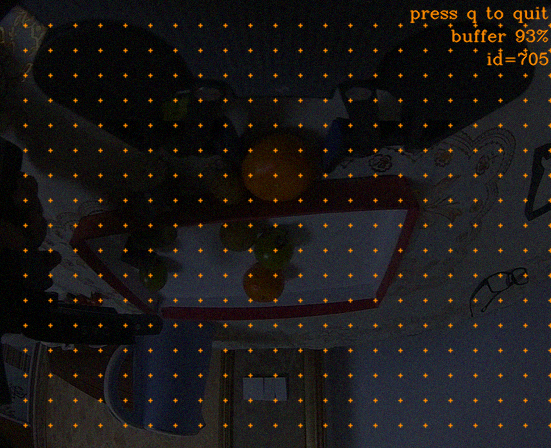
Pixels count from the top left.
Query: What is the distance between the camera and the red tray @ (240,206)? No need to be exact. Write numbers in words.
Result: seventeen centimetres
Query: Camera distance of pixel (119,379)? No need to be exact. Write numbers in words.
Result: ninety-eight centimetres
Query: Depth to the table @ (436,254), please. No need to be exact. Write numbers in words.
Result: twenty-six centimetres
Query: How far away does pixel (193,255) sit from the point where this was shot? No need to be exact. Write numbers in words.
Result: twenty-six centimetres
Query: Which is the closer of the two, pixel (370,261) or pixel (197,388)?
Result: pixel (370,261)
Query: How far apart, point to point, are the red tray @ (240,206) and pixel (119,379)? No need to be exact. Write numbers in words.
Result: one hundred forty-one centimetres
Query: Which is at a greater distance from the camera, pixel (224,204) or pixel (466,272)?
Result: pixel (466,272)
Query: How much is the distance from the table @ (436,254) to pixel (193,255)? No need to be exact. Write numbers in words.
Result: twenty-eight centimetres
